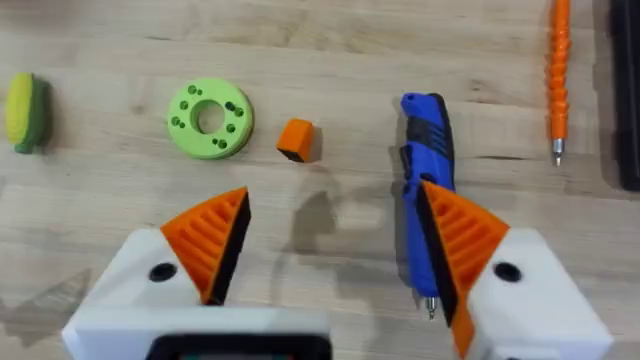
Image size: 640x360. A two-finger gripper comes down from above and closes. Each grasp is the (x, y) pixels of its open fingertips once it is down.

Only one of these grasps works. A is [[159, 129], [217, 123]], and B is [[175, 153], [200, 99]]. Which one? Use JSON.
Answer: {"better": "A", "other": "finger_hits_object"}

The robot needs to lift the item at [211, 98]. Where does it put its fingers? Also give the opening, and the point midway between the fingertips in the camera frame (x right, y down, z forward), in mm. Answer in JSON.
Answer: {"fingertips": [[225, 77], [239, 156]], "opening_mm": 90, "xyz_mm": [-102, -64, 404]}

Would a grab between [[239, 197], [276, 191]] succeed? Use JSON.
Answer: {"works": false, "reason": "misses"}

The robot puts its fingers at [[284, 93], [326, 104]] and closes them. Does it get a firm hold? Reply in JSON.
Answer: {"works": false, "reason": "misses"}

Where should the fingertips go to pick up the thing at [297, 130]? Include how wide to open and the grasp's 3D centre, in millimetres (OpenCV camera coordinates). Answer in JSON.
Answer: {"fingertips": [[273, 133], [317, 142]], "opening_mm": 43, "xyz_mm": [-27, -35, 347]}

